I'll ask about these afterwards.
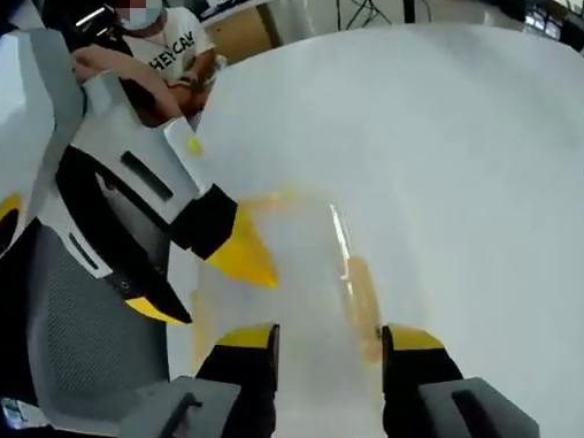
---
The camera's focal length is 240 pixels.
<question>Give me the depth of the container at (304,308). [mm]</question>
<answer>Approx. 204 mm.</answer>
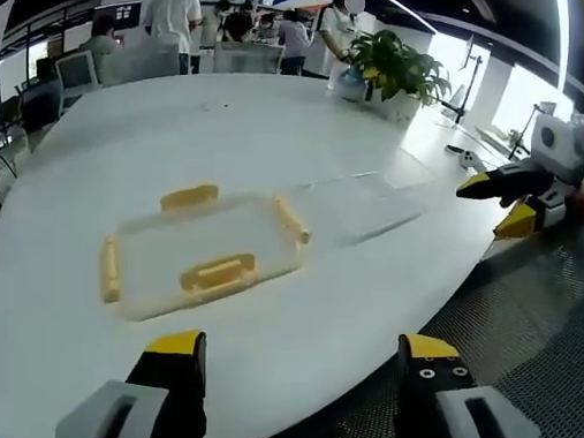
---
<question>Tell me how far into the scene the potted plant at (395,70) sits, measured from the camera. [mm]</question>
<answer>Approx. 651 mm.</answer>
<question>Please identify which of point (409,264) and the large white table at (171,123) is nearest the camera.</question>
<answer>Point (409,264).</answer>
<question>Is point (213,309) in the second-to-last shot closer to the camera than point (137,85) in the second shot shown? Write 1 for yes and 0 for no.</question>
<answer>1</answer>
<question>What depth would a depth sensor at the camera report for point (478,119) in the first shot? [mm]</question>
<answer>Approx. 225 mm.</answer>
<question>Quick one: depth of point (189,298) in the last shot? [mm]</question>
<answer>Approx. 177 mm.</answer>
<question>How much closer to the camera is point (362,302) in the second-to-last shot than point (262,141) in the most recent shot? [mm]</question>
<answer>229 mm.</answer>
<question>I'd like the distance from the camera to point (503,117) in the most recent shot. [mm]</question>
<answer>Approx. 3117 mm.</answer>
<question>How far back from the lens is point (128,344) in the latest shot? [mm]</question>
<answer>Approx. 135 mm.</answer>
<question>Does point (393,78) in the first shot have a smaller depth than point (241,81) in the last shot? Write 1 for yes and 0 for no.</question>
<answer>1</answer>
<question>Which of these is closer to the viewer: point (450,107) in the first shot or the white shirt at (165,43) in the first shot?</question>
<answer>Point (450,107) in the first shot.</answer>
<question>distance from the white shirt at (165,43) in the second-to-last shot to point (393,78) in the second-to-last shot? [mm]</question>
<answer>Approx. 770 mm.</answer>
